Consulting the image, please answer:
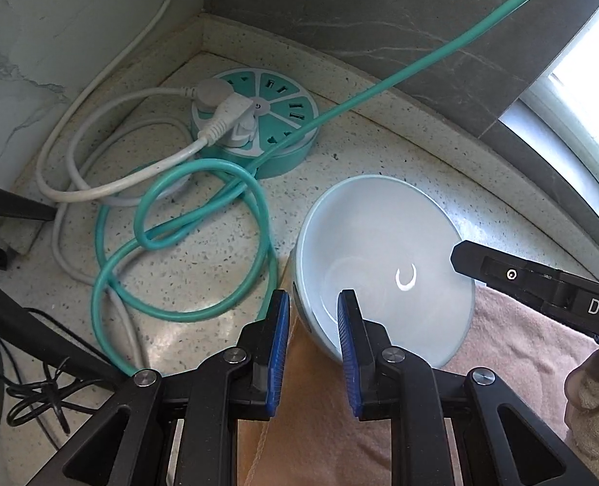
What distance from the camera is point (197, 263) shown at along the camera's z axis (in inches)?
8.08

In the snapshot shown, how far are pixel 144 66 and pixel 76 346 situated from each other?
0.783ft

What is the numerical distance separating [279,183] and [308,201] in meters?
0.029

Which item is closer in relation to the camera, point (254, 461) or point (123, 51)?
point (254, 461)

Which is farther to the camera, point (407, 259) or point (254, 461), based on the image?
point (407, 259)

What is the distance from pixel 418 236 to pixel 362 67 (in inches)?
8.04

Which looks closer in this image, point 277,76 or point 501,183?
point 277,76

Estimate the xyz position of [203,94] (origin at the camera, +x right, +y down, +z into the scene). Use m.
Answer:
(-0.078, -0.116, 0.206)

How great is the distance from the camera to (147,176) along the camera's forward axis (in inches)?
5.51

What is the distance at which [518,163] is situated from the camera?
0.908ft

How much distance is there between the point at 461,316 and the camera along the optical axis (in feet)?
0.475

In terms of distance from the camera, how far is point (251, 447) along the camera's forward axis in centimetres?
13.5

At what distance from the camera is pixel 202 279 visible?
0.202 m

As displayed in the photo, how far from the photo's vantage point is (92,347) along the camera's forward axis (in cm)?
16.2

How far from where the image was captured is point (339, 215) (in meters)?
0.156

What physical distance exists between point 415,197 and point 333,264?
6.1cm

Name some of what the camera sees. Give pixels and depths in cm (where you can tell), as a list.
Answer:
- teal round power strip (255, 122)
- pink cloth (512, 335): 21.1 cm
- pale blue bowl (382, 258): 17.2 cm

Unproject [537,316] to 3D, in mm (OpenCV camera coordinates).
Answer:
(238, 81, 223)
